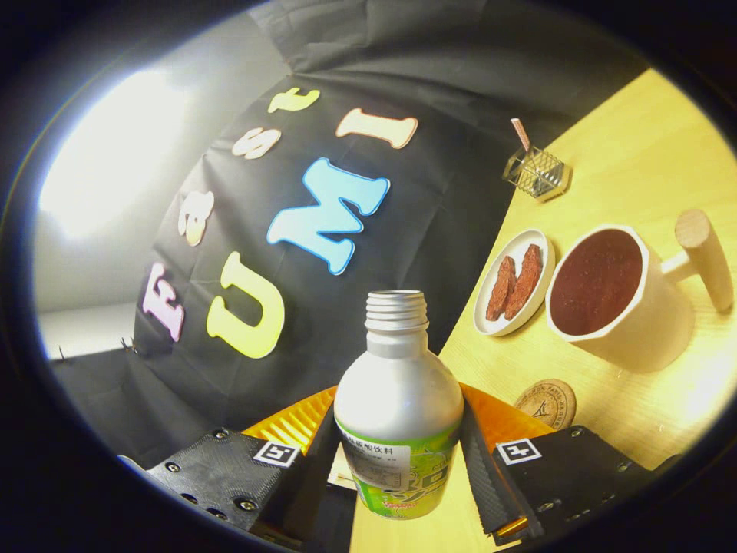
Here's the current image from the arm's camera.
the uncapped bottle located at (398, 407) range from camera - 8.7 cm
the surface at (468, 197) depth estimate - 63.1 cm
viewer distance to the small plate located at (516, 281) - 31.8 cm
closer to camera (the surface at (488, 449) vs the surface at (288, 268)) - the surface at (488, 449)
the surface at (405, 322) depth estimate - 10.1 cm
